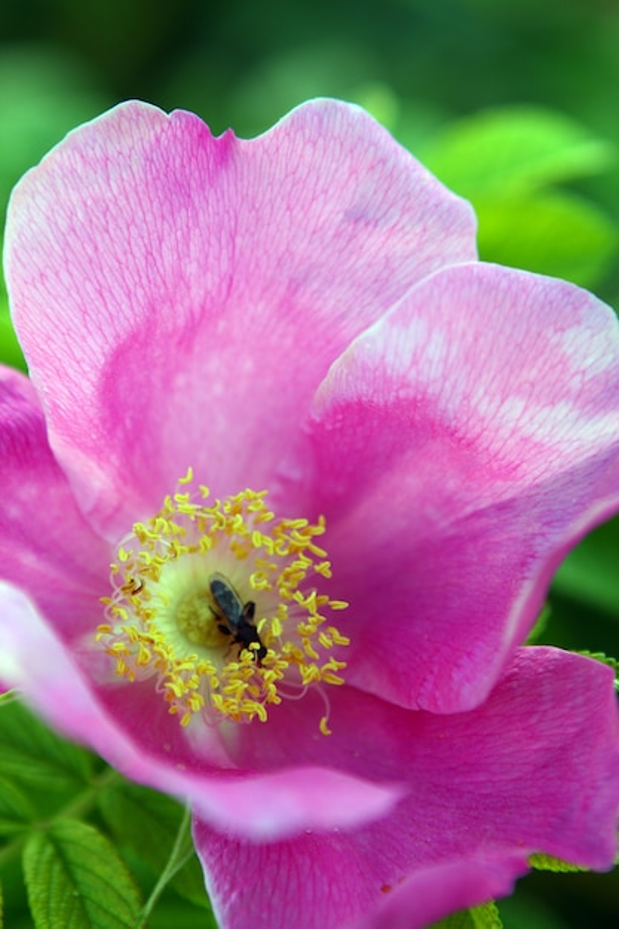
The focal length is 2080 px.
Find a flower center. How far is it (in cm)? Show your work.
Location: (221, 606)
Opposite edges: (123, 540), (340, 683)
Size in the image = √((340 - 123)² + (683 - 540)²) = 260 px
Real size ≈ 2.2 cm
Distance = focal length · real size / size in the image = 2080 · 2.2 / 260 = 17.6 cm
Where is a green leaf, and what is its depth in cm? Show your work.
Location: (515, 152)
Opposite edges: (422, 158), (610, 146)
Size in the image = √((610 - 422)² + (158 - 146)²) = 188 px
Real size ≈ 2.0 cm
Distance = focal length · real size / size in the image = 2080 · 2.0 / 188 = 22.1 cm
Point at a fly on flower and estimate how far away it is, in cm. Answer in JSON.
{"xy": [236, 616], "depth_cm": 17.6}
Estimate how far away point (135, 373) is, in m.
0.171
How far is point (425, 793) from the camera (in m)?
0.162
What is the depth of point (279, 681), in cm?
17.7
